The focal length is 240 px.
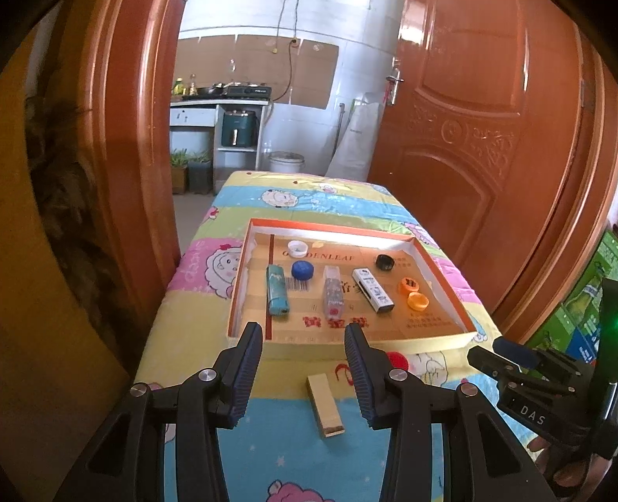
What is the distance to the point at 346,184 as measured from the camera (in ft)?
2.35

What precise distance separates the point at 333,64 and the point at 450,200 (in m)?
1.77

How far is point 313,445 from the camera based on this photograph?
0.15 m

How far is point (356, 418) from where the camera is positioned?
0.18 metres

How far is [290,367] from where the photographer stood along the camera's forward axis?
215 millimetres

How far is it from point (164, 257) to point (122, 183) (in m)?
0.13

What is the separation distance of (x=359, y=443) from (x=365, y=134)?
1.64 metres

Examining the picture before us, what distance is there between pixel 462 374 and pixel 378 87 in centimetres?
237.6

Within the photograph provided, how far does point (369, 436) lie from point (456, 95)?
3.106 feet

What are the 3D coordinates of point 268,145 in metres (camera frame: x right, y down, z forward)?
(-0.362, -0.946, 2.003)

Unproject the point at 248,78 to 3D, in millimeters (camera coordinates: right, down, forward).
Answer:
(-505, -1493, 1648)

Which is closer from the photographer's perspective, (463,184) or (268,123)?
(463,184)

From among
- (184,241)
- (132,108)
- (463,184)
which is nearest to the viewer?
(132,108)

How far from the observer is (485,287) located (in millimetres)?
606

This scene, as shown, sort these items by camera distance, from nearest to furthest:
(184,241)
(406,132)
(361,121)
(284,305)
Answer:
(284,305), (406,132), (184,241), (361,121)

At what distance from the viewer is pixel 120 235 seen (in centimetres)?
17.8

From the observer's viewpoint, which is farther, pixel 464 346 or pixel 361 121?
pixel 361 121

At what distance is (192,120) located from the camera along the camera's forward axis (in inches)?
54.12

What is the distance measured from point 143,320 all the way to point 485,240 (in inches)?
32.96

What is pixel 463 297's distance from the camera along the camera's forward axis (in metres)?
0.35

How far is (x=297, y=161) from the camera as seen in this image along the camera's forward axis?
1782mm

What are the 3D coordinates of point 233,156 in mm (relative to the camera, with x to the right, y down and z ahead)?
(-595, -754, 1752)

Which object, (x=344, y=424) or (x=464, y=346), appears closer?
(x=344, y=424)
